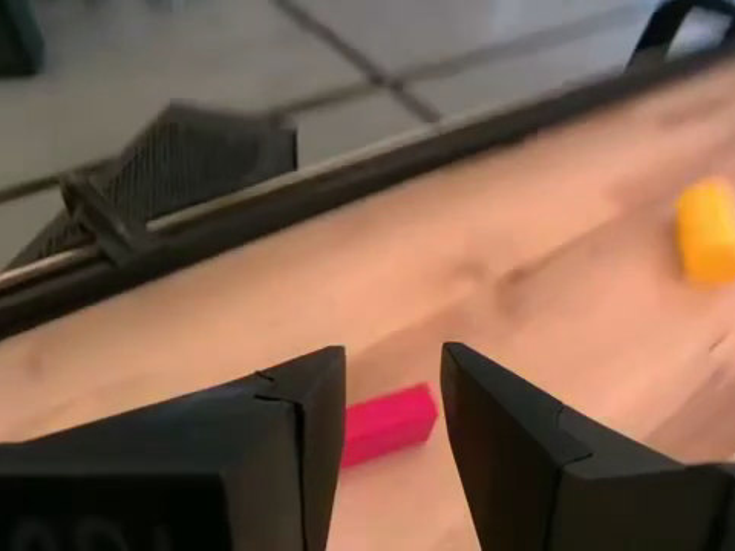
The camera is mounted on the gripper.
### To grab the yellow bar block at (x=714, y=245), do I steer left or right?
right

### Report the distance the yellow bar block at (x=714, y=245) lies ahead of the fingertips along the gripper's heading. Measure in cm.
16.6

